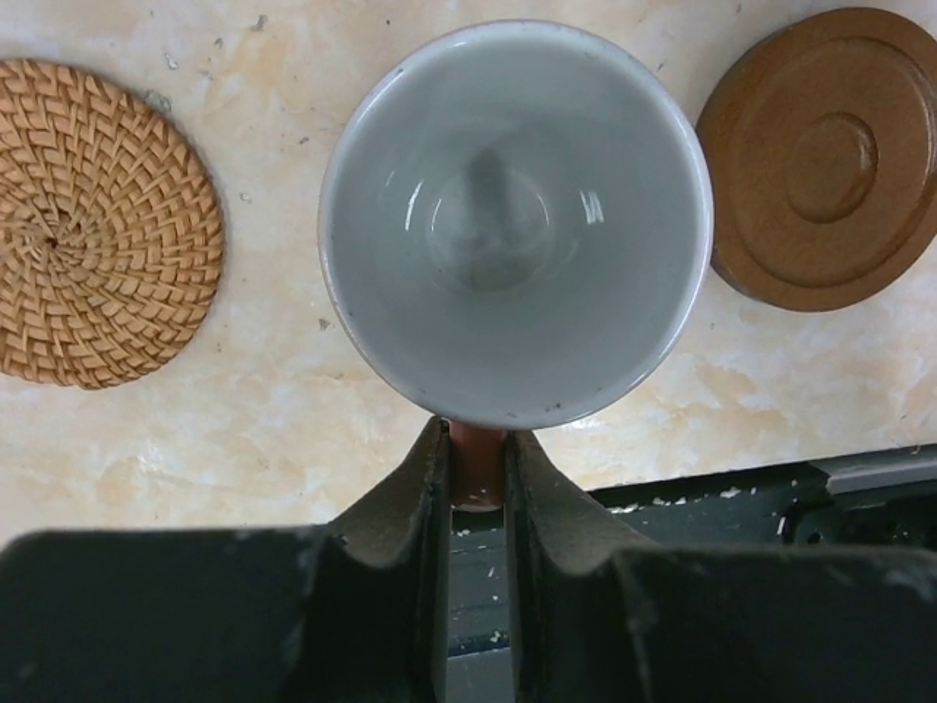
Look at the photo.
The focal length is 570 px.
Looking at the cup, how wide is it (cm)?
6.5
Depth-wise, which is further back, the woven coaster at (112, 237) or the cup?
woven coaster
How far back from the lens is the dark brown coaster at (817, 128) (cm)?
21.2
